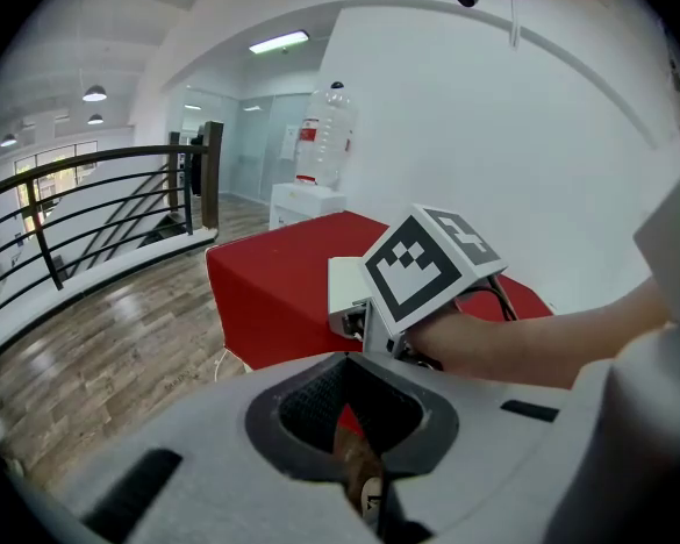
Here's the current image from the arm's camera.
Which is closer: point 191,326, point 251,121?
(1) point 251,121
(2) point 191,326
2

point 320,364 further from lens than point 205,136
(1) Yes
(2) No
2

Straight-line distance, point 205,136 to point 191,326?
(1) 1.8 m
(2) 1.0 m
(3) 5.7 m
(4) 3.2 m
1

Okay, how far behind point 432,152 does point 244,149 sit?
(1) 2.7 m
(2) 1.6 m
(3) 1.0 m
1

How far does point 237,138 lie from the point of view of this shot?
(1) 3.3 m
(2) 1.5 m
1

